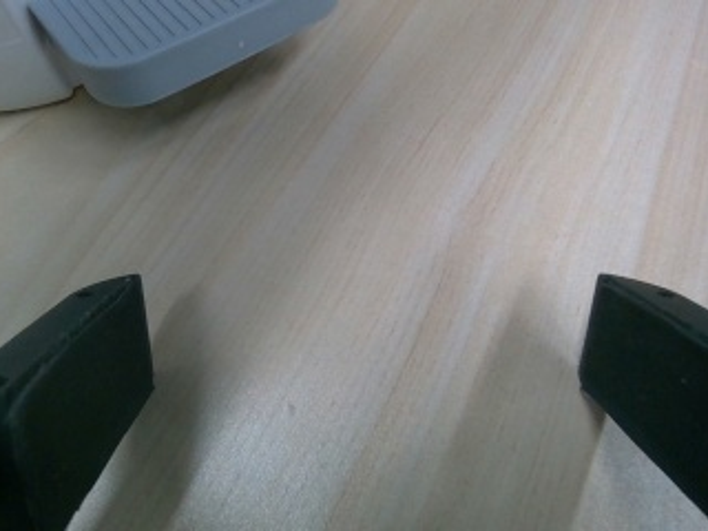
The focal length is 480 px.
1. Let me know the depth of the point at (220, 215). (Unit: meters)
About 0.116 meters from the camera.
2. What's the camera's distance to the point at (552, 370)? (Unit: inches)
About 4.1 inches.
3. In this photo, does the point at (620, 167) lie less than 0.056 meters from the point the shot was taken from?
no
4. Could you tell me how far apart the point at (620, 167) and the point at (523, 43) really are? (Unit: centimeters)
Approximately 5.2 centimeters.
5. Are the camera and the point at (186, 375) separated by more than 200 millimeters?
no
